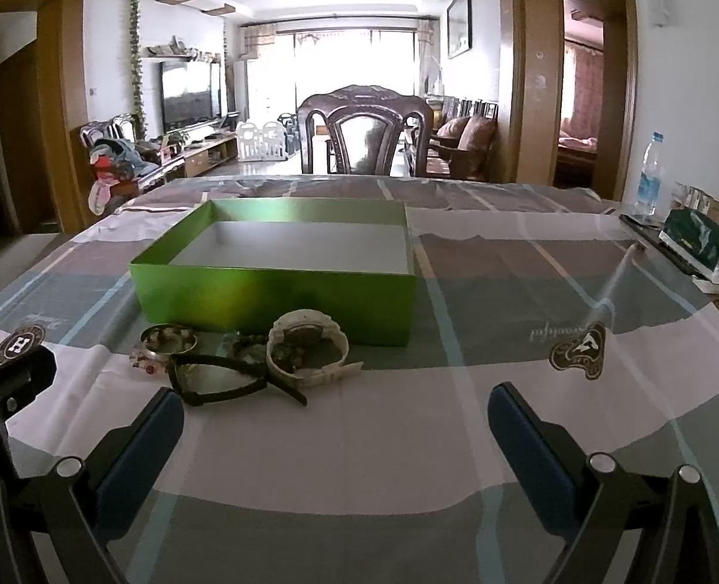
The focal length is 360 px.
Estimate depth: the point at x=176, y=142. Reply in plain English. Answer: The distance from the camera to the point at x=176, y=142 is 347.8 cm.
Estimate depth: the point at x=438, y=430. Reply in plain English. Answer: The distance from the camera to the point at x=438, y=430 is 25.0 cm.
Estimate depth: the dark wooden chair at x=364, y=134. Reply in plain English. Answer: The distance from the camera to the dark wooden chair at x=364, y=134 is 111.9 cm.
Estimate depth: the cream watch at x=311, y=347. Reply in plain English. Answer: The distance from the camera to the cream watch at x=311, y=347 is 31.6 cm.
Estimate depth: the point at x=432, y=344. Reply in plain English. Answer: The distance from the camera to the point at x=432, y=344 is 33.4 cm.
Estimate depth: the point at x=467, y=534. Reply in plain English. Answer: The distance from the camera to the point at x=467, y=534 is 17.7 cm.
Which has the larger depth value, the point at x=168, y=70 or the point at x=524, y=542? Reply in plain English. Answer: Of the pair the point at x=168, y=70 and the point at x=524, y=542, the one farther out is the point at x=168, y=70.
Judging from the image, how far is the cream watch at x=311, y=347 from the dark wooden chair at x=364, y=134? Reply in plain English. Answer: The direct distance between the cream watch at x=311, y=347 and the dark wooden chair at x=364, y=134 works out to 98.4 cm.
